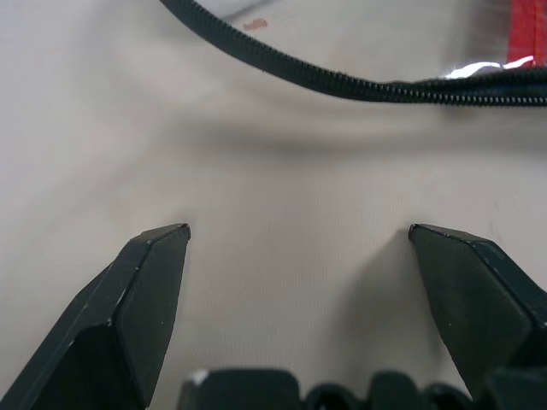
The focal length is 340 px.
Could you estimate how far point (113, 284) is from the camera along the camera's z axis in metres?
0.065

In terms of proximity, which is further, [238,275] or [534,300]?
[238,275]

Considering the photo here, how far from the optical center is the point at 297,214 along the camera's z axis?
4.24 inches

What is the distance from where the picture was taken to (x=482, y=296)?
0.068 m

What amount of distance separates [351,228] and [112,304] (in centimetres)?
7.1

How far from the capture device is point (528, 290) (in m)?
0.063

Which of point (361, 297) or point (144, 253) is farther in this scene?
point (361, 297)

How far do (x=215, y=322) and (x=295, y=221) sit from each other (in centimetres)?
3.8

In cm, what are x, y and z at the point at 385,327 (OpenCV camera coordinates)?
(3.1, 3.3, 9.2)

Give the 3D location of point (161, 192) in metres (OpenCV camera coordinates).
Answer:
(-0.038, -0.005, 0.113)

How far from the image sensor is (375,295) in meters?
0.096

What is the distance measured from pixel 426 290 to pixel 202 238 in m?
0.066

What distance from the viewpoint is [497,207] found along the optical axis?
107mm

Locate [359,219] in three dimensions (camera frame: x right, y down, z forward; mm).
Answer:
(27, 4, 106)

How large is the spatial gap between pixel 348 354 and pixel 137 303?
0.056m

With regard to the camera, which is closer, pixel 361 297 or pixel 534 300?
pixel 534 300

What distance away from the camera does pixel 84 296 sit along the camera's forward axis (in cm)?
6.3

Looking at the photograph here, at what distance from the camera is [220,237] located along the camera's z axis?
4.16 inches

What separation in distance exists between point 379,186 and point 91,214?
0.096 meters

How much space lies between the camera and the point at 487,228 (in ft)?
0.341

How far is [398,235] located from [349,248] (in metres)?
0.016
